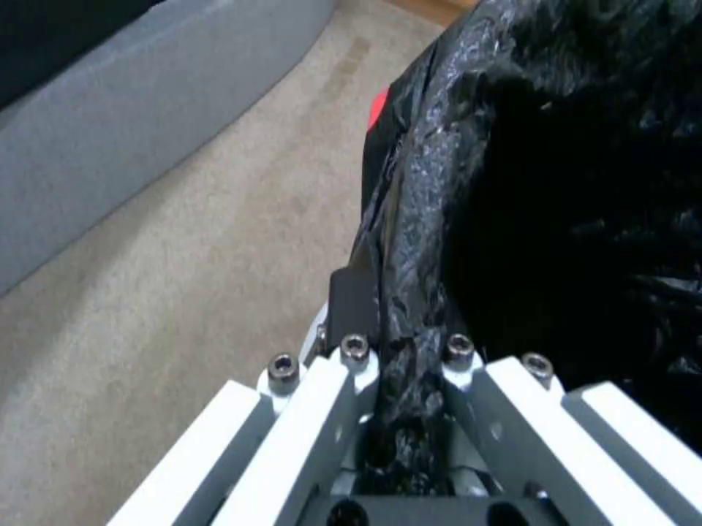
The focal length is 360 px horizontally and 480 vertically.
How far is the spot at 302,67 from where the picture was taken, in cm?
81.9
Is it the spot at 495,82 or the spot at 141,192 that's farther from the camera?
spot at 141,192
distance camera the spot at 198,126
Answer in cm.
62.5
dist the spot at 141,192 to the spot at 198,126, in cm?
12.8
